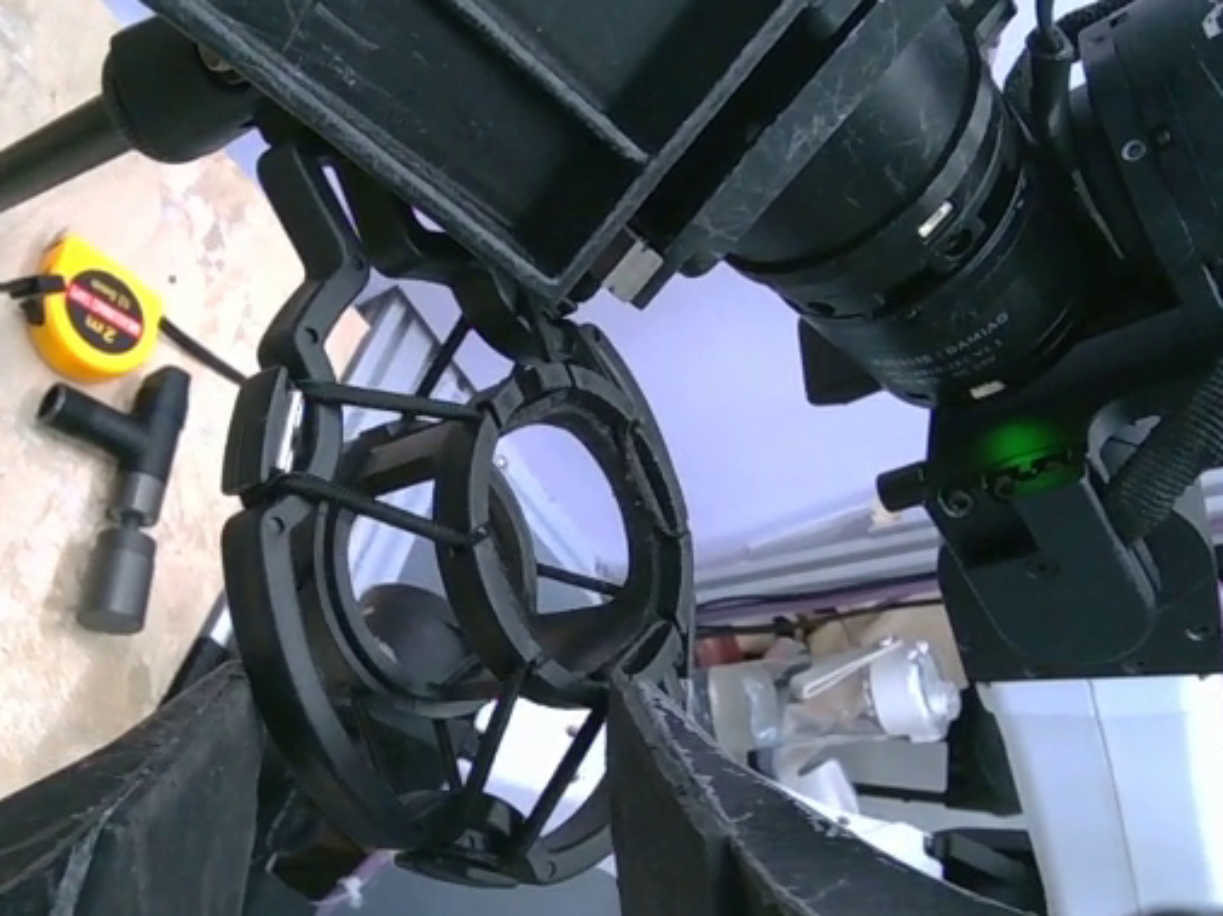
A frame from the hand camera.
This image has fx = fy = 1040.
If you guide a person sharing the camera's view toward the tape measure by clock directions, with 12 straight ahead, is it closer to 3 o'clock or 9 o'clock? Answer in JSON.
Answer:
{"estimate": "9 o'clock"}
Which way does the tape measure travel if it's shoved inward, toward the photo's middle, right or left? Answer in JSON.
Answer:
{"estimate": "right"}
